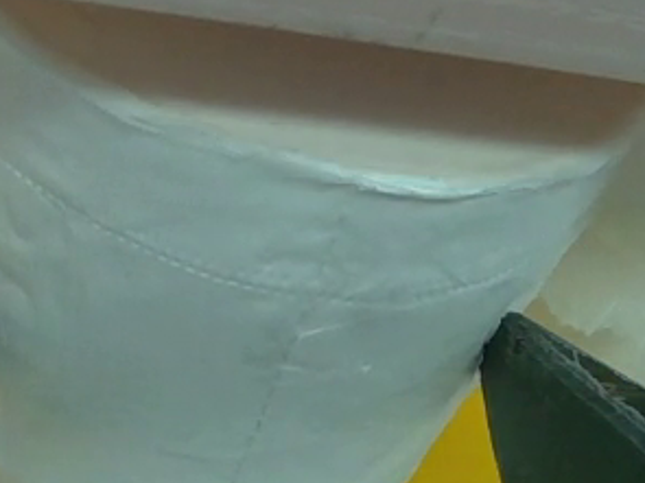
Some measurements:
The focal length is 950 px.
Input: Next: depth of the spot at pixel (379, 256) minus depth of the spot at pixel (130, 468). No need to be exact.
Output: approximately -3 centimetres
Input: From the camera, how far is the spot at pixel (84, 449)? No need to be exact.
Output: approximately 14 centimetres
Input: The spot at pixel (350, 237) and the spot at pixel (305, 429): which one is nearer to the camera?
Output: the spot at pixel (350, 237)
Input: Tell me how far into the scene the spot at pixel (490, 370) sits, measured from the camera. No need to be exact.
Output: approximately 14 centimetres
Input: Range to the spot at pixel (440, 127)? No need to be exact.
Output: approximately 11 centimetres
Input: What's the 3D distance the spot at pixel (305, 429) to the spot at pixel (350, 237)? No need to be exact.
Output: approximately 4 centimetres
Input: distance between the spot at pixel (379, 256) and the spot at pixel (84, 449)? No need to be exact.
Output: approximately 6 centimetres
